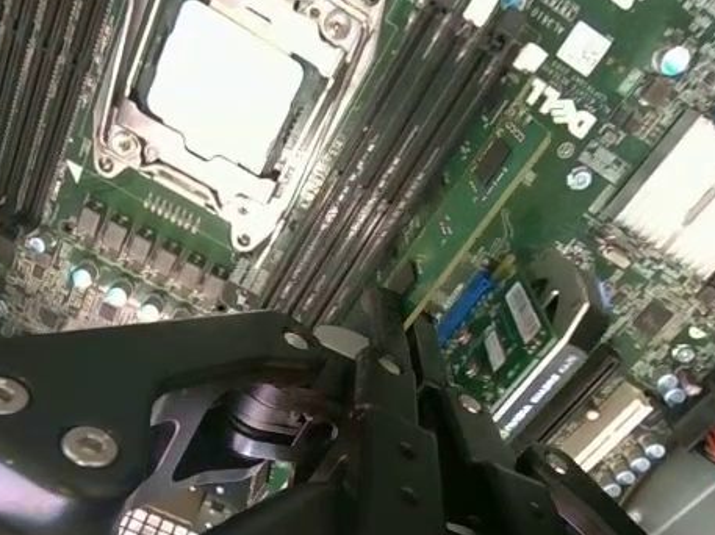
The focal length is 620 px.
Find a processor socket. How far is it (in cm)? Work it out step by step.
Pixel: (241, 82)
Opposite edges: (139, 29), (332, 133)
Apparent size = √((332 - 139)² + (133 - 29)²) = 219 px
True size ≈ 7.0 cm
Depth = focal length × true size / apparent size = 620 × 7.0 / 219 = 19.8 cm
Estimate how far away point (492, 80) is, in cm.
20.1
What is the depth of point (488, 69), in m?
0.199
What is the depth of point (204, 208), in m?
0.231
